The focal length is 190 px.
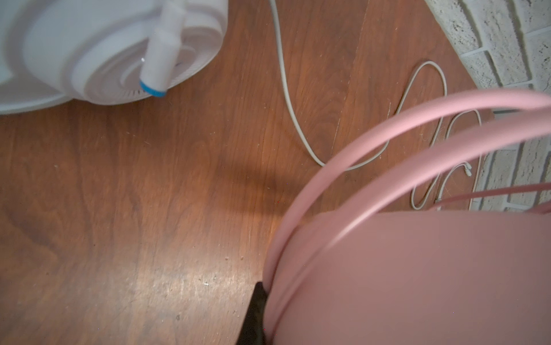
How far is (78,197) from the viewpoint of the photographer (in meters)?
0.130

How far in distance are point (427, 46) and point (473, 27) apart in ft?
0.473

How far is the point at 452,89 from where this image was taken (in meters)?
0.385

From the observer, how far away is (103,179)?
135 mm

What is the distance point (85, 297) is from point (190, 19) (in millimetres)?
183

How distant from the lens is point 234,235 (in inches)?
7.53

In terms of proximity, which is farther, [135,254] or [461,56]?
[461,56]

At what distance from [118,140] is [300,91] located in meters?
0.166

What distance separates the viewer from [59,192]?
0.409 feet

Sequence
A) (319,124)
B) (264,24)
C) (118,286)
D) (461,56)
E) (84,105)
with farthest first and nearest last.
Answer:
(461,56), (319,124), (264,24), (118,286), (84,105)

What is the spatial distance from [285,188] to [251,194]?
1.64 inches

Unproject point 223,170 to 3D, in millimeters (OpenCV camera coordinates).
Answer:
(-43, -7, 176)

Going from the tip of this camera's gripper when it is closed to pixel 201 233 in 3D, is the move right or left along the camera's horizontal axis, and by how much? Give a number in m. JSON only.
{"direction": "left", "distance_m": 0.062}

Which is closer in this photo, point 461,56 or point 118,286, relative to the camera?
point 118,286

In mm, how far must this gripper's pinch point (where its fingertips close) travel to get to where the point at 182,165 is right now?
115

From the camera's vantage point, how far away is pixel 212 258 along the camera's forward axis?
18.3 cm

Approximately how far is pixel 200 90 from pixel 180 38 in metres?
0.096

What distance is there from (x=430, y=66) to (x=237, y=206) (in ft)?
1.289

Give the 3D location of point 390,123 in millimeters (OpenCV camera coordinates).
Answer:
(36, -15, 58)

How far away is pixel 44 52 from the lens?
2.45 inches

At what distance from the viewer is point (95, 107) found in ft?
0.419

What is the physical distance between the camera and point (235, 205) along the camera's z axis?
7.36 inches

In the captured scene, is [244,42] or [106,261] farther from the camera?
[244,42]

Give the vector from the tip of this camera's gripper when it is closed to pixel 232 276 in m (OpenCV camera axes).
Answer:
(-0.039, 0.042, 0.103)

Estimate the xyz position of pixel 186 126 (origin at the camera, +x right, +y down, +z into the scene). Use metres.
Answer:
(-0.068, -0.039, 0.156)

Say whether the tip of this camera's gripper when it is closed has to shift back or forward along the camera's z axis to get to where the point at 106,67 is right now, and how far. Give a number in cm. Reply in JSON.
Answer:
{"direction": "back", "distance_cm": 2.2}

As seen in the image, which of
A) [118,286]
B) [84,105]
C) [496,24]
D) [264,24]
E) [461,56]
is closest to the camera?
[84,105]
